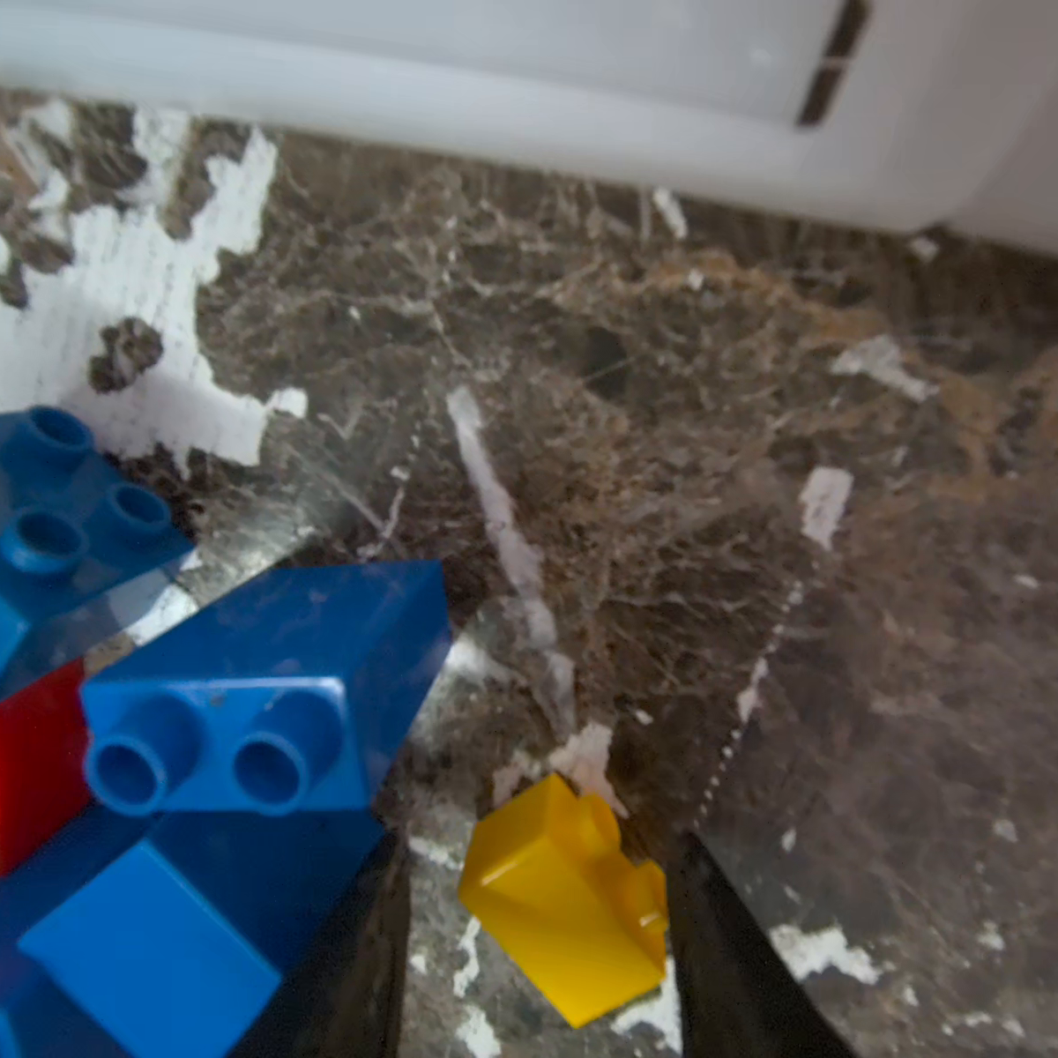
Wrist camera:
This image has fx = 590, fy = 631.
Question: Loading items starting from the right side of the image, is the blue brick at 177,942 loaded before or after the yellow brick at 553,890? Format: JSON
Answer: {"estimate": "after"}

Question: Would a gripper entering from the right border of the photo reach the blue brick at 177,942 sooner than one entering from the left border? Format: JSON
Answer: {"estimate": "no"}

